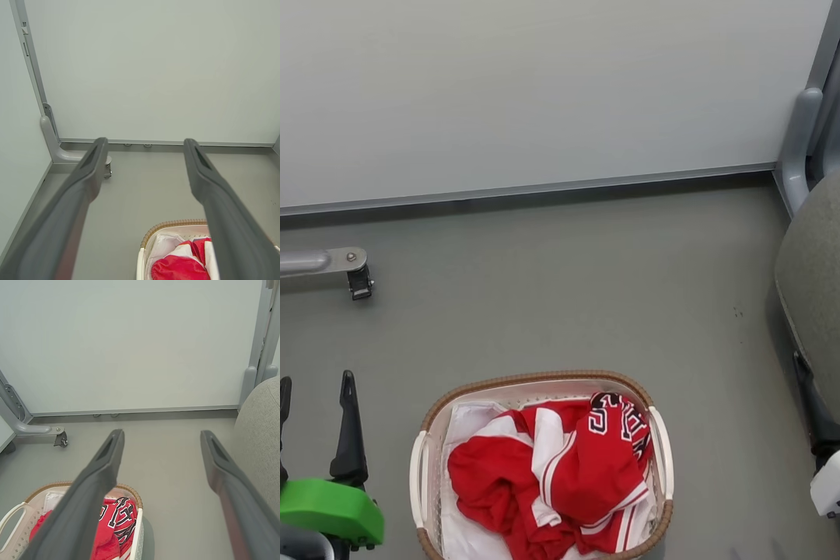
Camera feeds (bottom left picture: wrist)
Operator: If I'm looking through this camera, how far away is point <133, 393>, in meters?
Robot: about 0.770 m
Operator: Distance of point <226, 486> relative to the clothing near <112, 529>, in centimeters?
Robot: about 33.9 cm
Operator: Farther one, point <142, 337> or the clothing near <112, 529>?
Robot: point <142, 337>
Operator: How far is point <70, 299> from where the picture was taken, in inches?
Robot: about 23.1 in
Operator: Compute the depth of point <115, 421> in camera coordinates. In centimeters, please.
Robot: about 90.8 cm
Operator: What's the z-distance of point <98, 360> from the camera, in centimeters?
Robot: about 70.4 cm
